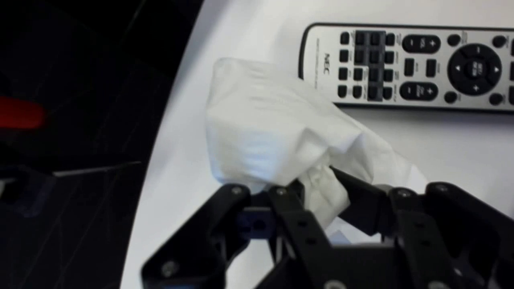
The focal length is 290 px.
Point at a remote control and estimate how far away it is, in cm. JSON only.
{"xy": [401, 66], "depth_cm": 18.4}
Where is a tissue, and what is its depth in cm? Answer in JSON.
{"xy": [280, 120], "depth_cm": 14.3}
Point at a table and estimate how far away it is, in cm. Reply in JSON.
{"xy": [180, 160], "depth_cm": 20.5}
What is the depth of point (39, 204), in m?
0.142
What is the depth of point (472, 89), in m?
0.180
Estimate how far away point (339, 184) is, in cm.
13.8
